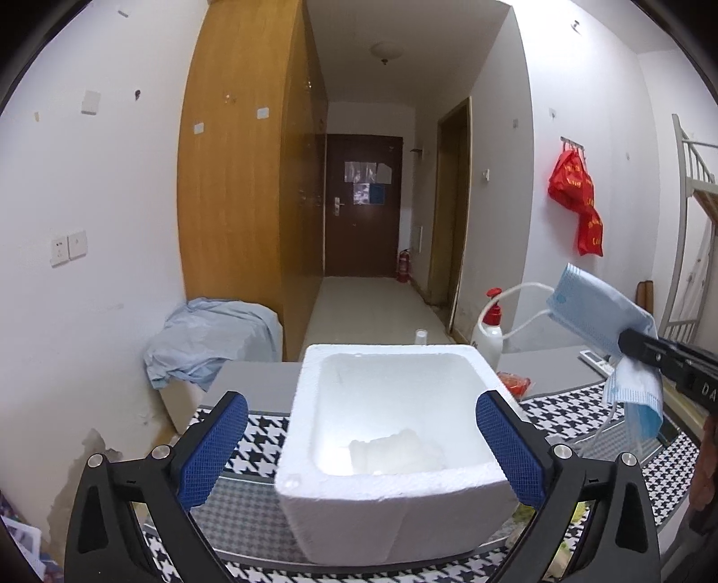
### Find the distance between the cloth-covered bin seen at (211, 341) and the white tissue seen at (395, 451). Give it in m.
Around 1.011 metres

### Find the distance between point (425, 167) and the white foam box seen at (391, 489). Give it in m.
Around 3.370 metres

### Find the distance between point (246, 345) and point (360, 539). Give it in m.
Around 1.053 metres

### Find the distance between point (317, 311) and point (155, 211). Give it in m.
Around 1.900 metres

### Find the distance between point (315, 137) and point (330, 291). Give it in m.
Around 1.783 metres

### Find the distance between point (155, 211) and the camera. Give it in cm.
Around 97.9 centimetres

